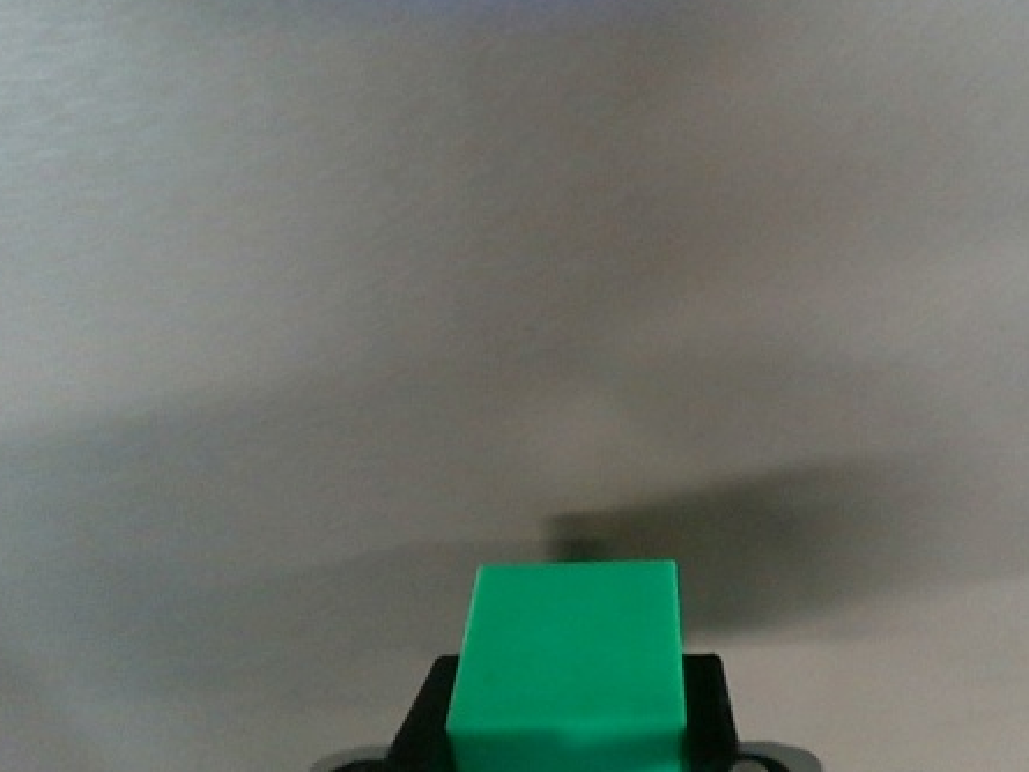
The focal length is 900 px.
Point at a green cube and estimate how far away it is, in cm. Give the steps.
Pixel: (569, 710)
Edge pixels: (447, 714), (685, 714)
Apparent span = 685 - 447 = 238 px
True span ≈ 3.4 cm
Depth = focal length · true span / apparent span = 900 · 3.4 / 238 = 12.9 cm
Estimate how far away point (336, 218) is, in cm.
14.3
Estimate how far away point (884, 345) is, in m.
0.15
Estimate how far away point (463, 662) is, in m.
0.14
